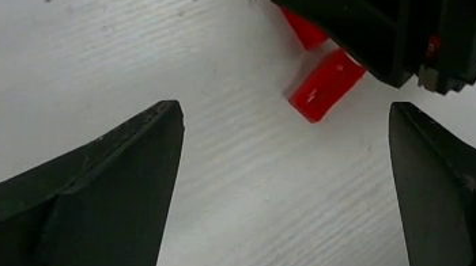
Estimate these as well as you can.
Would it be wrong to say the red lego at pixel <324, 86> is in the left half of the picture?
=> Yes
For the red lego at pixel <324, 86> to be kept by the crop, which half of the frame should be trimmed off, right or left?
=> Left
